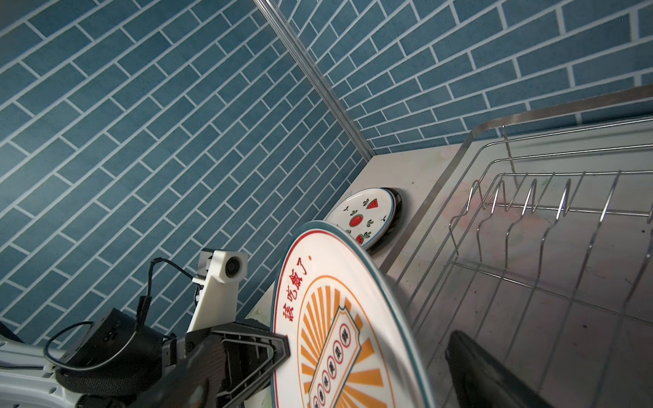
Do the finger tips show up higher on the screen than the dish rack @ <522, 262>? No.
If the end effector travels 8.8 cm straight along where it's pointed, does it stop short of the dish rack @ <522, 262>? Yes.
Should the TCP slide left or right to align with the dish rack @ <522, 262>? Right.
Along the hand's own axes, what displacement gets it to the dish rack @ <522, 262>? Right 25.3 cm / down 10.1 cm / forward 17.8 cm.
